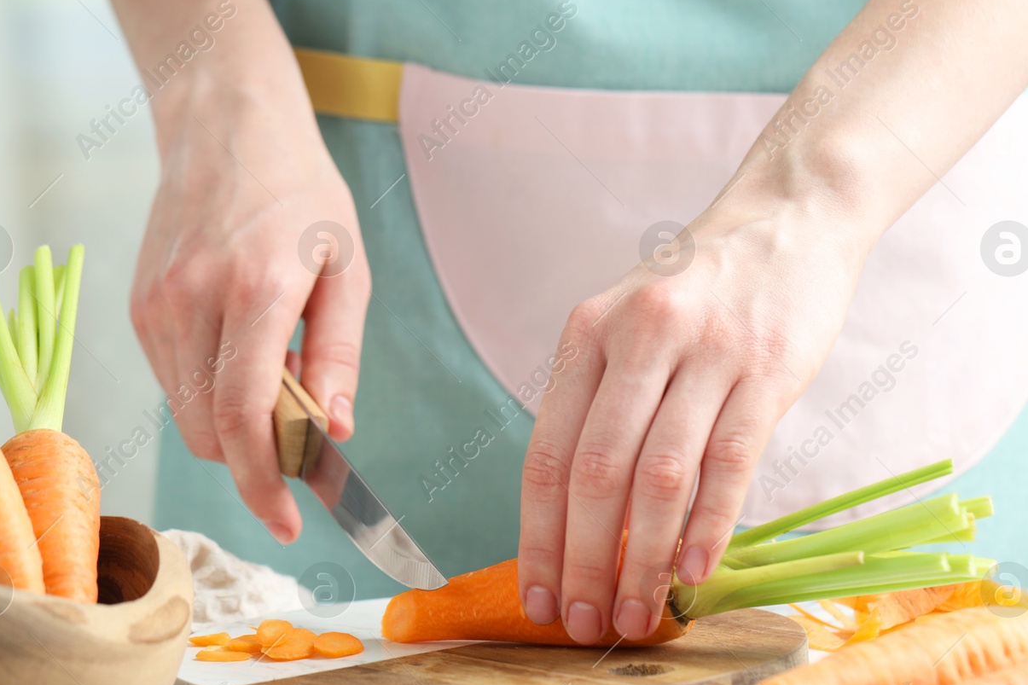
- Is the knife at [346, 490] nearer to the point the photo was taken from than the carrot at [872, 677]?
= no
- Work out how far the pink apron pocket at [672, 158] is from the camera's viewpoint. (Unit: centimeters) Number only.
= 73.7
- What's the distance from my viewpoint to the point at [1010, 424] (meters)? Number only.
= 0.751
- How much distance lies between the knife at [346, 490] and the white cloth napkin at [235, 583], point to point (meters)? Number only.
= 0.079
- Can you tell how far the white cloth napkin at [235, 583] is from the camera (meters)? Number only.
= 0.669
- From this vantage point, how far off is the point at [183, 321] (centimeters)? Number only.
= 68.4
